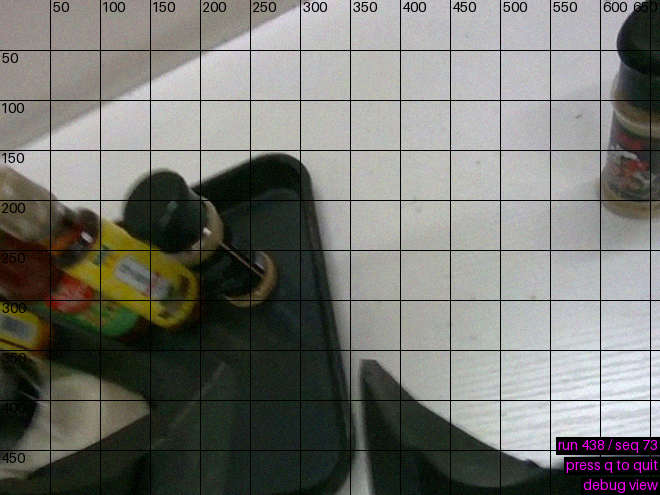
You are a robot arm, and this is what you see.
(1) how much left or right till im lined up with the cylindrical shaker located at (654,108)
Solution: 13.8 cm right or so.
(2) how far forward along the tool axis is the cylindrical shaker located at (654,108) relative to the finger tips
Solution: 10.1 cm from the fingertips.
